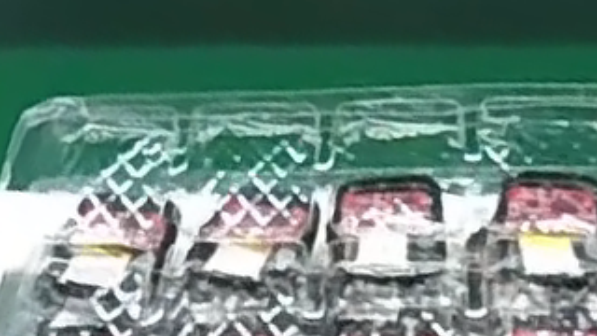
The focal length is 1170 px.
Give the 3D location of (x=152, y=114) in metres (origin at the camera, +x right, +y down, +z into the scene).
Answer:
(-0.051, -0.019, 0.413)

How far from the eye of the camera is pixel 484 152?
394 millimetres

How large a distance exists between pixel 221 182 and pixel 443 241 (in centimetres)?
7.8

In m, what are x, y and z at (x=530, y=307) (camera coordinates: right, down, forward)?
(0.071, 0.042, 0.357)

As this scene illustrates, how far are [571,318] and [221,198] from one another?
12.3 centimetres

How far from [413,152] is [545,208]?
0.048 m

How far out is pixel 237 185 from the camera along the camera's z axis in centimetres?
39.9

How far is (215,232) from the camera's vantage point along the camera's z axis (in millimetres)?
396

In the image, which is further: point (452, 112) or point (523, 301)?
point (452, 112)

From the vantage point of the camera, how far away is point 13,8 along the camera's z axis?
1225 millimetres

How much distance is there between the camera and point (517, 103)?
1.313 feet

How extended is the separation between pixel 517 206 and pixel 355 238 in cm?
5.6

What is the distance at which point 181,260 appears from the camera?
1.292 ft

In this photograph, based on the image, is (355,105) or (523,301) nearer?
(523,301)

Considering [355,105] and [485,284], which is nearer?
[485,284]

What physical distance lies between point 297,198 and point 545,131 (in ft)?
0.288

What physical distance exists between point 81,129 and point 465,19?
49.3cm

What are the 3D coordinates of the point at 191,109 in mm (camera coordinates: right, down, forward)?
(-37, -21, 409)

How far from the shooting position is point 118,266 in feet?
1.287

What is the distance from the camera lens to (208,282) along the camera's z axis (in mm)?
376

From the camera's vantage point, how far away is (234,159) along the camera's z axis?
40.3cm
